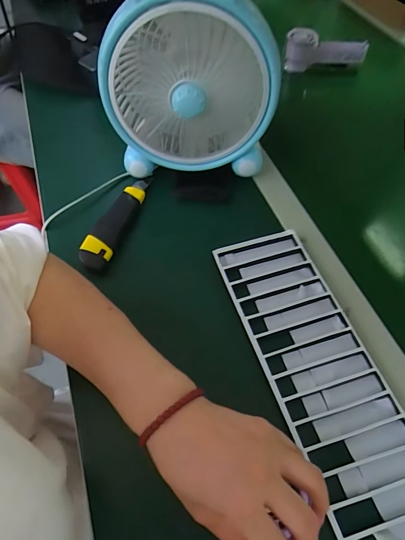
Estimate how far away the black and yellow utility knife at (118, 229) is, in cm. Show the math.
Edges: (149, 178), (90, 269)
Physical span across the view ≈ 14.5 cm
Span in the image = sqrt((149 - 90)^2 + (269 - 178)^2) = 108 px
Focal length ≈ 370 px
Depth = focal length * physical span / span in the image = 370 * 14.5 / 108 = 49.7 cm
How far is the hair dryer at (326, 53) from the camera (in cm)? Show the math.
Edges: (285, 49), (368, 49)
Physical span across the view ≈ 15.6 cm
Span in the image = 368 - 285 = 83 px
Depth = focal length * physical span / span in the image = 370 * 15.6 / 83 = 69.5 cm
